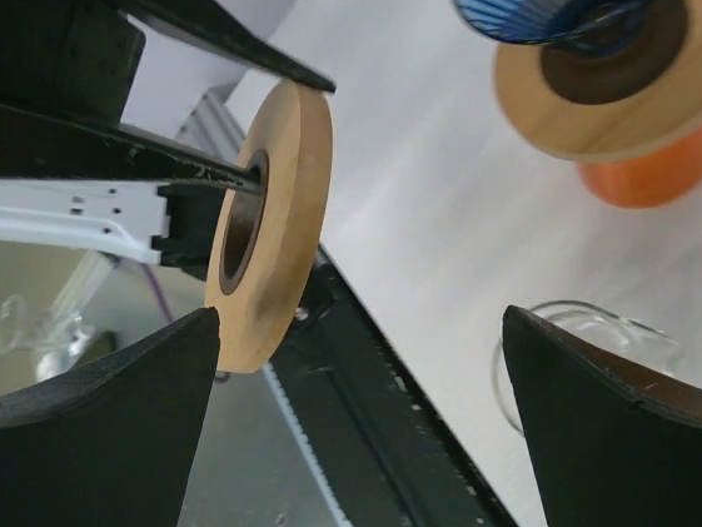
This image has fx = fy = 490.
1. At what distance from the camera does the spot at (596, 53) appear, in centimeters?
22.2 centimeters
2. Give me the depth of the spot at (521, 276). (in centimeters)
38.2 centimeters
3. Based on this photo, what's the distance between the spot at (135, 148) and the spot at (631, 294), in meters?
0.321 meters
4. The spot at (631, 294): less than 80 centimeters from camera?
Yes
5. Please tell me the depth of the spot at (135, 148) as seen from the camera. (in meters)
0.160 meters
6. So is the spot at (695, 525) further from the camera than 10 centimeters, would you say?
No
